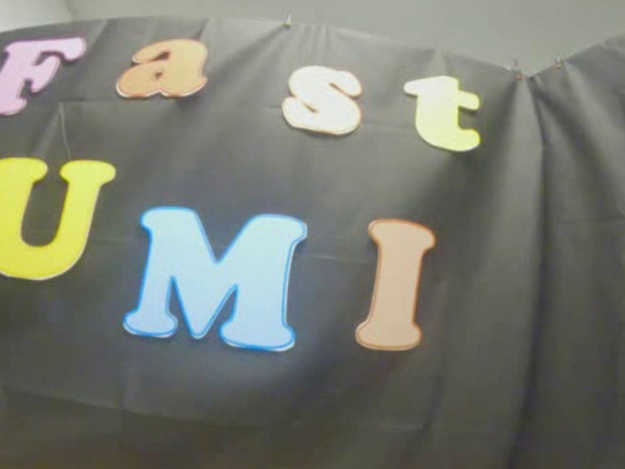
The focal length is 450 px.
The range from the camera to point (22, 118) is 34 inches.
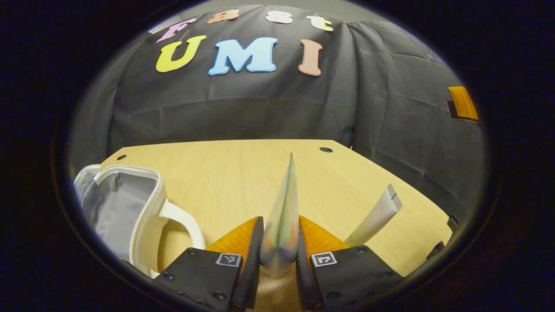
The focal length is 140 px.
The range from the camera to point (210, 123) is 27 inches.
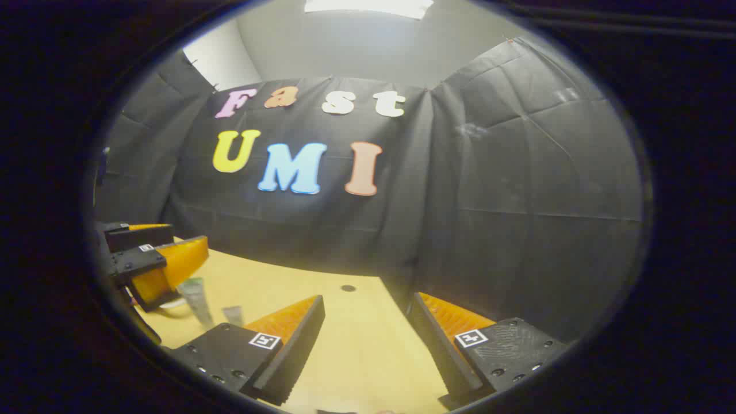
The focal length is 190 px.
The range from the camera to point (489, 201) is 21 inches.
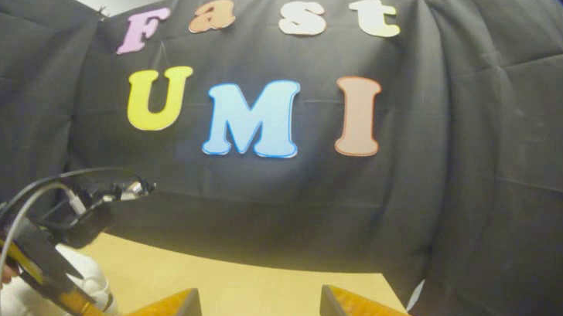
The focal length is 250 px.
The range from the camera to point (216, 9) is 35 inches.
